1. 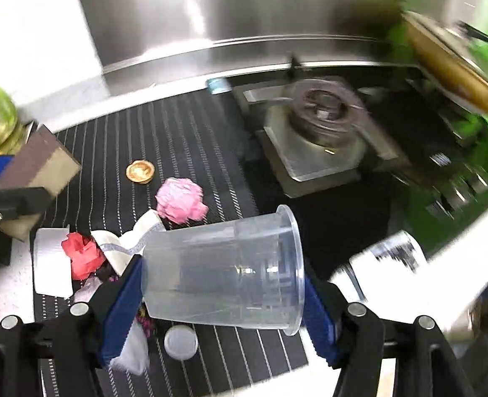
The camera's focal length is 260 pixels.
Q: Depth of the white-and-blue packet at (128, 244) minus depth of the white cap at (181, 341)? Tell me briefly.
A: 4.5 cm farther.
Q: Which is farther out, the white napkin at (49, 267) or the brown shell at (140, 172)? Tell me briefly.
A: The brown shell is further.
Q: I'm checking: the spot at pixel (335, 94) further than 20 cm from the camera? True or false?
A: true
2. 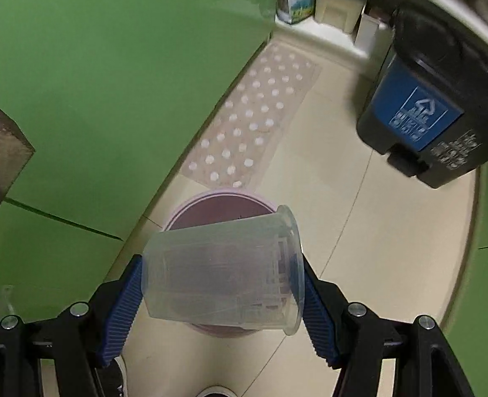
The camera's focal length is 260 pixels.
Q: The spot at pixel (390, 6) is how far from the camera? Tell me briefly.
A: Estimated at 54.2 cm.
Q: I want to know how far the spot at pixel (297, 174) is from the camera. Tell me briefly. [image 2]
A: About 67.6 cm from the camera.
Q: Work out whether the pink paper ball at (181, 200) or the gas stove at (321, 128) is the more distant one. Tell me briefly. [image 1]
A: I'd go with the gas stove.
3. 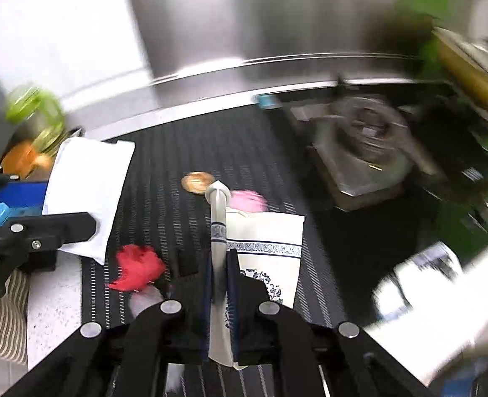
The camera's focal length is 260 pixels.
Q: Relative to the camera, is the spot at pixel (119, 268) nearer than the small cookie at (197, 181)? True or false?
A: true
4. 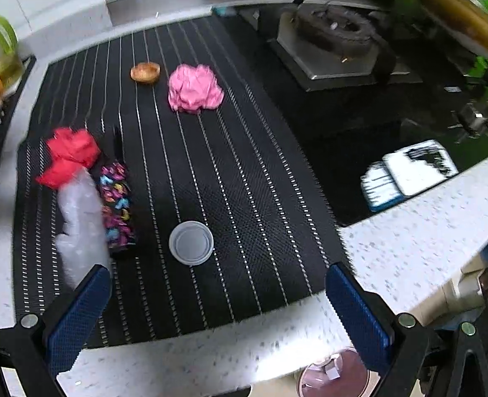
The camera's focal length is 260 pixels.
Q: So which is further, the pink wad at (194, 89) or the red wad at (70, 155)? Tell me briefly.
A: My answer is the pink wad.
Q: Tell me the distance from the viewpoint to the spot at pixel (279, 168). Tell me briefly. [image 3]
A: That's 35.6 cm.
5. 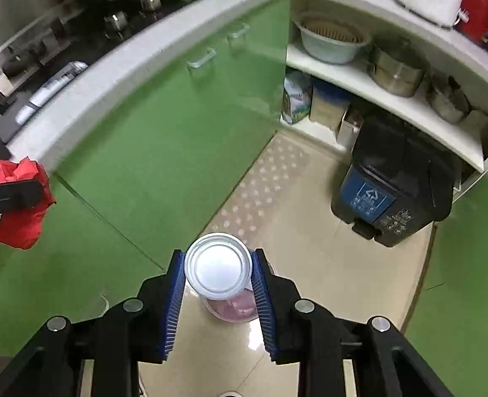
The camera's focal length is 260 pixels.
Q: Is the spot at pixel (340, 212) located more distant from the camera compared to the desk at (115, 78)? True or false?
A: true
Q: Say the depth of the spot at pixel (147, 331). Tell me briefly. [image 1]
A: Roughly 21.1 cm from the viewpoint.
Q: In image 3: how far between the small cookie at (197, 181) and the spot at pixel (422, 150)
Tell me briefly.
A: Looks like 37.7 cm.
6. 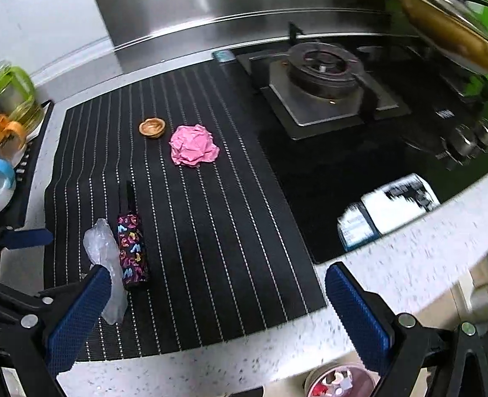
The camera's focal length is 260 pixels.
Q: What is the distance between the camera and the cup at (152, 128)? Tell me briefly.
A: The cup at (152, 128) sits about 32.5 cm away.
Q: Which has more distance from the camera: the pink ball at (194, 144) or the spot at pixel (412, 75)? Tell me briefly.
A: The farther one is the spot at pixel (412, 75).
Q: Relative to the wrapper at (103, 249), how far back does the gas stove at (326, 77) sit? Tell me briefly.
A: My estimate is 11.0 cm.
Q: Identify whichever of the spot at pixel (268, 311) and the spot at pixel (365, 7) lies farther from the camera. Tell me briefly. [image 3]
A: That's the spot at pixel (365, 7).
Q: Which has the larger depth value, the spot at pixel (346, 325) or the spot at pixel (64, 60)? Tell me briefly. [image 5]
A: That would be the spot at pixel (64, 60).
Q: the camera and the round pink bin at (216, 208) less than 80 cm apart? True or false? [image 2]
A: true
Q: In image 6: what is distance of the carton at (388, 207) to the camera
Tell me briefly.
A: Depth: 25.5 cm.
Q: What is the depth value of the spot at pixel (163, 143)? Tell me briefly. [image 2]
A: Its depth is about 53.0 cm.
